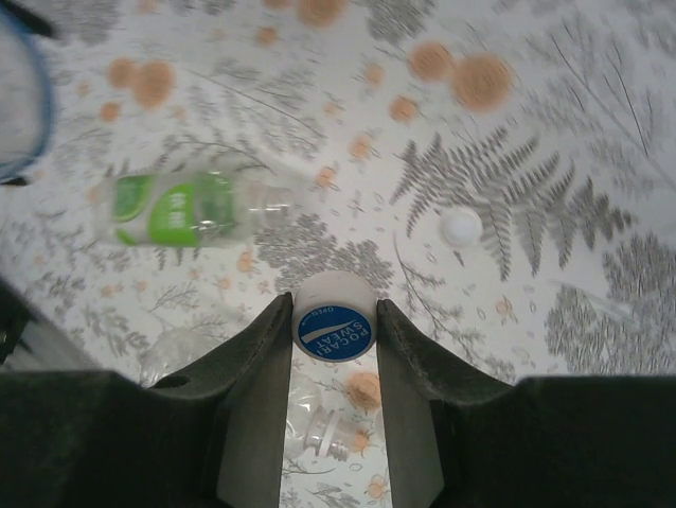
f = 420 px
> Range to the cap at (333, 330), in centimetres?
Maybe 13.8 cm.
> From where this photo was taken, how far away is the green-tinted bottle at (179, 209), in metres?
It's roughly 0.303 m from the lens.
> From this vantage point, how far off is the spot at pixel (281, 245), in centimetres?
33.9 cm, roughly.
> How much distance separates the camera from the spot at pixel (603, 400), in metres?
0.033 m.
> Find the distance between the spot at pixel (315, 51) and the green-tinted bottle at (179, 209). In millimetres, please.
They're about 167 mm apart.
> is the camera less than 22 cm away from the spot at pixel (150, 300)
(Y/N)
N
